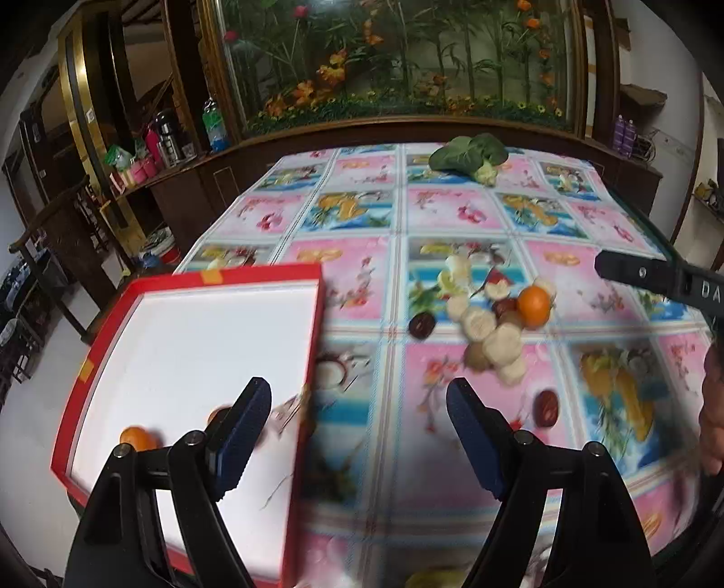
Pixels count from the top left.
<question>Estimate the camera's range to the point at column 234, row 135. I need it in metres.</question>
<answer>1.142 metres</answer>
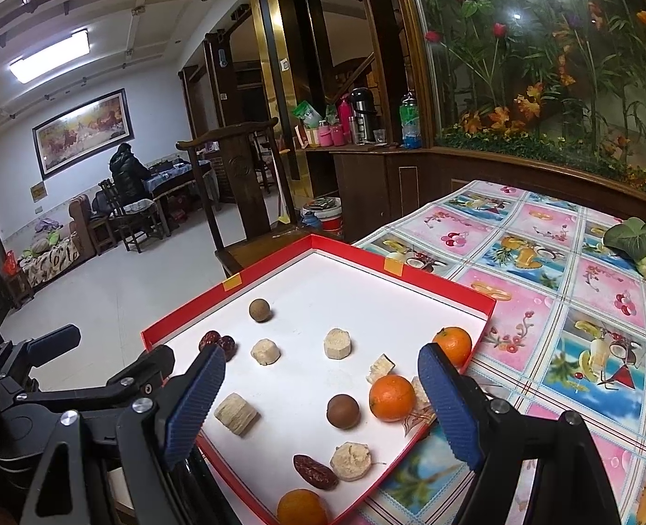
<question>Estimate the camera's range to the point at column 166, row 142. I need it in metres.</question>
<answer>4.104 metres</answer>
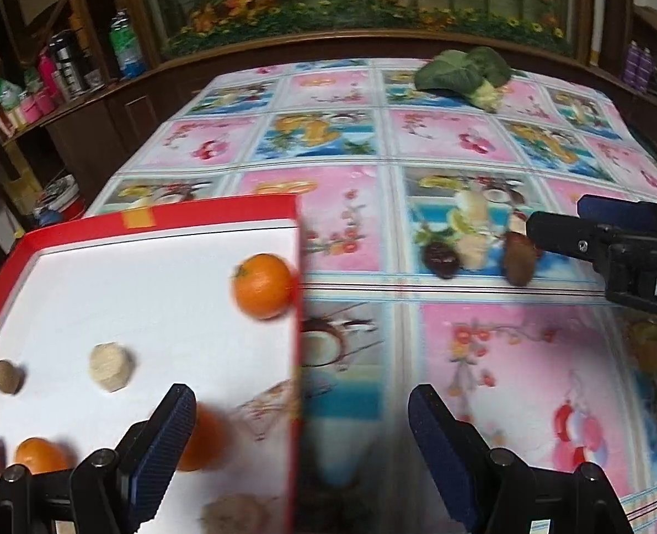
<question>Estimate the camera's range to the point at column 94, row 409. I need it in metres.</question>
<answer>0.144 metres</answer>
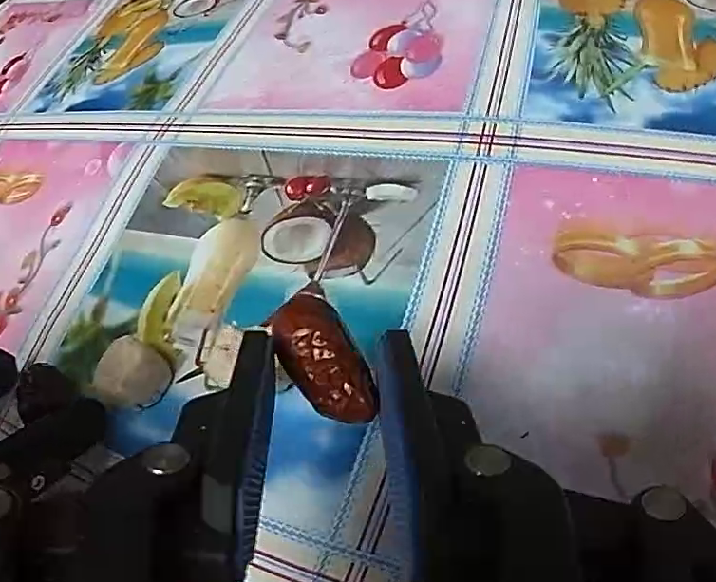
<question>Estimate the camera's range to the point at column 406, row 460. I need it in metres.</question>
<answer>0.086 metres</answer>
